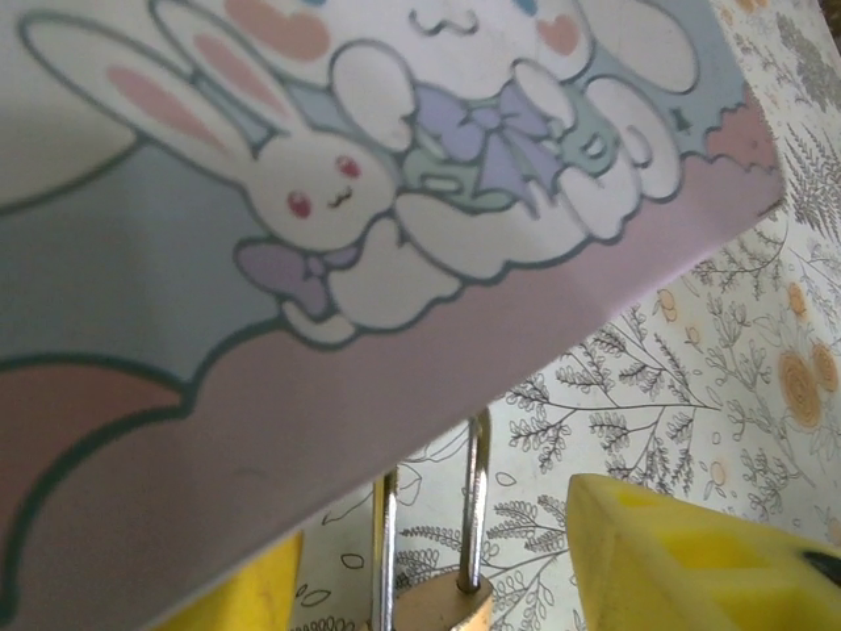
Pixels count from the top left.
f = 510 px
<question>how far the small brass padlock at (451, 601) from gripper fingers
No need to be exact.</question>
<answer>around 0.03 meters</answer>
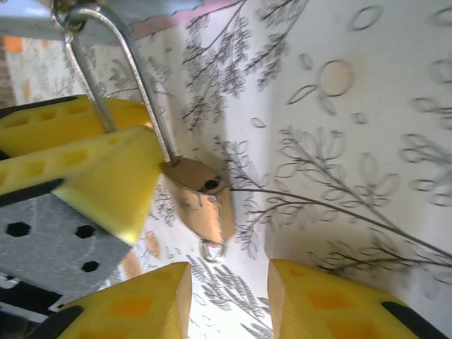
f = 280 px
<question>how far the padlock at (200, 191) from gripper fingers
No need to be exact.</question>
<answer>around 0.03 meters</answer>
